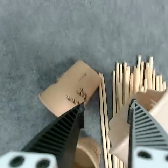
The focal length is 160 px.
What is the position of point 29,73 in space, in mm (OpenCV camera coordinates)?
(-108, -21, 324)

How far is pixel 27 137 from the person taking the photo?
31.1 centimetres

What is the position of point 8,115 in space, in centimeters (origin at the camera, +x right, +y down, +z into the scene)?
(-15.0, 6.3, 32.6)

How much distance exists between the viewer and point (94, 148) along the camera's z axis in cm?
22.9

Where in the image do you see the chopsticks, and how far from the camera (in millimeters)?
(130,77), 269 millimeters

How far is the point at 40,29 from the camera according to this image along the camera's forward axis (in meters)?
0.329

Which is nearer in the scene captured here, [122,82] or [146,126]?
[146,126]

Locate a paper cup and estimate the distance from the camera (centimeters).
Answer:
(69,87), 23.6 centimeters

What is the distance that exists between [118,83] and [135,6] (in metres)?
0.145

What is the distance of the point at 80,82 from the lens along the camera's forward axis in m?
0.238

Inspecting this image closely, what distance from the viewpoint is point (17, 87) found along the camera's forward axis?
32.8 cm

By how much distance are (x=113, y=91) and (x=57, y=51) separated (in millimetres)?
133

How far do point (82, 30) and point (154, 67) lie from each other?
15.1cm

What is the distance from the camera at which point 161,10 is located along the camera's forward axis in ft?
0.894

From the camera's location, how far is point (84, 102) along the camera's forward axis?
0.807 feet

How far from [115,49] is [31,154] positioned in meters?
0.245

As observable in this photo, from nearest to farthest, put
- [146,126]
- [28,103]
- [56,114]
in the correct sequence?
[146,126] < [56,114] < [28,103]

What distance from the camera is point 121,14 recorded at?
29.0cm

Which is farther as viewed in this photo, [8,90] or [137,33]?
[8,90]
